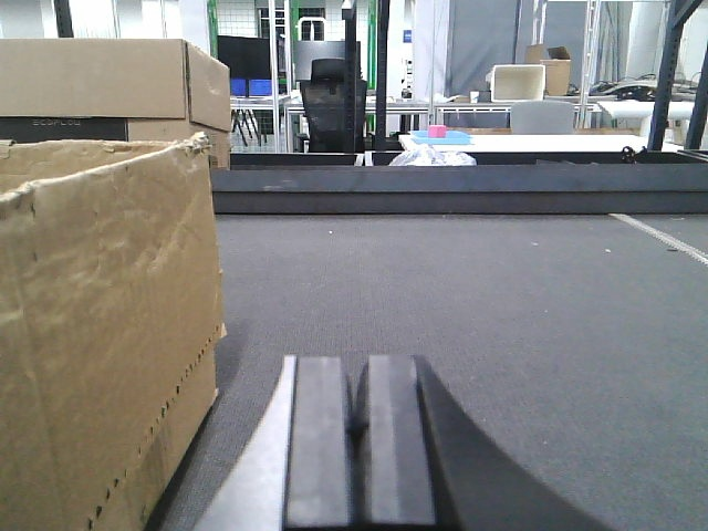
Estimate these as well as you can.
- Along the viewing direction, how far away is the point at <610, 191>? Report lengths in m.
- 1.004m
- Compared with the large box at pixel <101, 332>, is the point at <210, 419> closer to the camera? (yes/no)
- no
- the point at <185, 90> further than 0.6m from cam
(yes/no)
- yes
